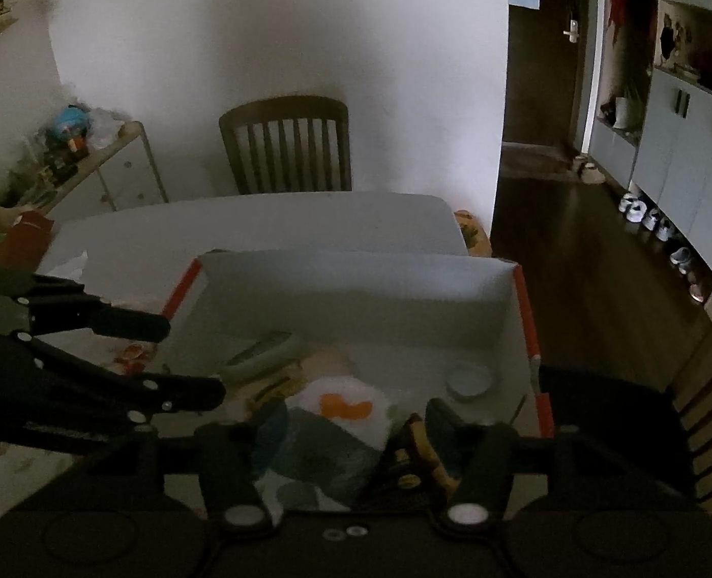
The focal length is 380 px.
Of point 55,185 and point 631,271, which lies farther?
point 631,271

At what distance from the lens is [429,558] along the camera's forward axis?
44 millimetres

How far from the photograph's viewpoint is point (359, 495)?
0.209 metres

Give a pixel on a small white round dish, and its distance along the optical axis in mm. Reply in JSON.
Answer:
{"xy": [470, 380], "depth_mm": 313}

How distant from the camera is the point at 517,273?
27.1 cm

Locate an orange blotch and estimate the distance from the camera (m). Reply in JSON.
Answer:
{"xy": [342, 406], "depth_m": 0.220}

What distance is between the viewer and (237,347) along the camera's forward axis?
0.367m

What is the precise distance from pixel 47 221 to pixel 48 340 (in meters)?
0.423

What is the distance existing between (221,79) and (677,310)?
2.127m

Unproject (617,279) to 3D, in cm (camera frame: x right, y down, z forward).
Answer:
(125.0, -7.0, 150.1)

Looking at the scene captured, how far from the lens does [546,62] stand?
216.8 cm

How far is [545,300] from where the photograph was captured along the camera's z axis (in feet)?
4.702

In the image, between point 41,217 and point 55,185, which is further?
point 55,185

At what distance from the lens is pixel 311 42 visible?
3.253ft

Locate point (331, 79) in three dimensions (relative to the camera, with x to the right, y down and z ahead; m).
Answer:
(-0.077, -0.673, 1.077)

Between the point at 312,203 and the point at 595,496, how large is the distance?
1.890ft

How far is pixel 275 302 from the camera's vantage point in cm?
34.3

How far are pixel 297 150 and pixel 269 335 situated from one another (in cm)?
100.3
